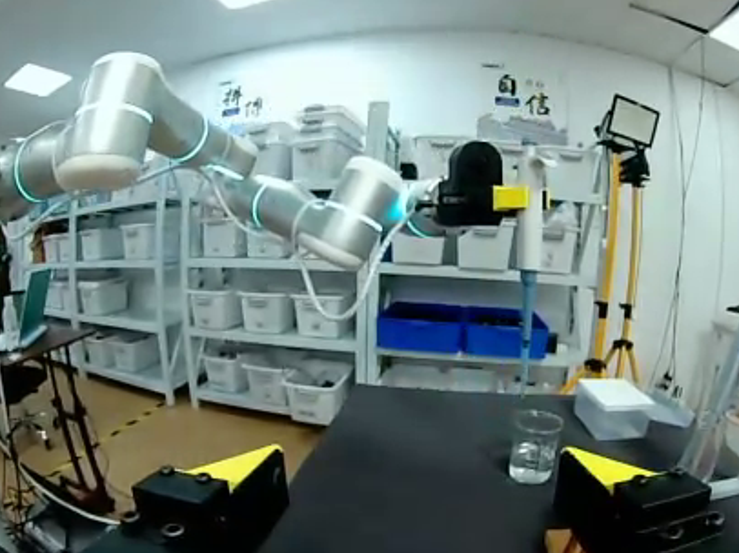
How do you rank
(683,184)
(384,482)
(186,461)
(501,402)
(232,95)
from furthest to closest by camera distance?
(232,95), (683,184), (186,461), (501,402), (384,482)

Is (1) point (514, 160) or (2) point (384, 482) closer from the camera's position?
(2) point (384, 482)

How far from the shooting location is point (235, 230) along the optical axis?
2154 mm

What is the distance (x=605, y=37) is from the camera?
1896 mm

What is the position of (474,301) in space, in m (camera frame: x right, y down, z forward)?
(0.659, 0.151, 2.365)

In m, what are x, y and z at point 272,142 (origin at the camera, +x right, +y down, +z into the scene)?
(-0.556, -0.748, 2.015)

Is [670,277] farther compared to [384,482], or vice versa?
[670,277]

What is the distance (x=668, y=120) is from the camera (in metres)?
1.947

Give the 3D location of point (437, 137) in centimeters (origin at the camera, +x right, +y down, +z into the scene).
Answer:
(31.5, -68.8, 177.9)

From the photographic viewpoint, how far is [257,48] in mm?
2610

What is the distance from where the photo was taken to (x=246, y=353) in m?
2.343

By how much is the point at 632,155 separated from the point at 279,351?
240.6 cm

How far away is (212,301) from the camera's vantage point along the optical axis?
2125 millimetres

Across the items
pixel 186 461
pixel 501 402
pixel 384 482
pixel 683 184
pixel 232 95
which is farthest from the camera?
pixel 232 95

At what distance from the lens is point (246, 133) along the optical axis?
6.757 feet

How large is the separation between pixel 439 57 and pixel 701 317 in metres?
2.619

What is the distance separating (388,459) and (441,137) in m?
1.621

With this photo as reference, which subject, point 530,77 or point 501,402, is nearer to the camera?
point 501,402

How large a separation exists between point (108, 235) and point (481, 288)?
9.133 feet

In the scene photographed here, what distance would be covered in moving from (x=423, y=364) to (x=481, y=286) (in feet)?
2.016

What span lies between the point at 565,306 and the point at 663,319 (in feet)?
2.529

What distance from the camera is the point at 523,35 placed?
2159 millimetres

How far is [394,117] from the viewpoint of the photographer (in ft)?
7.850
